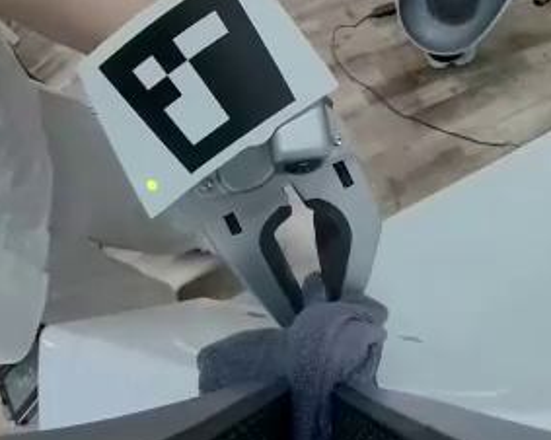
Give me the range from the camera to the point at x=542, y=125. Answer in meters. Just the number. 1.066
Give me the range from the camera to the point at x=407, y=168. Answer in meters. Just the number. 1.133
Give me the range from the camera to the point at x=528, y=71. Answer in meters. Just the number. 1.106
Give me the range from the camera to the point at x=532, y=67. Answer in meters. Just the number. 1.106
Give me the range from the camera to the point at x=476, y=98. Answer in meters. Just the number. 1.128
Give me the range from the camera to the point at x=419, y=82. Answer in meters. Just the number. 1.174
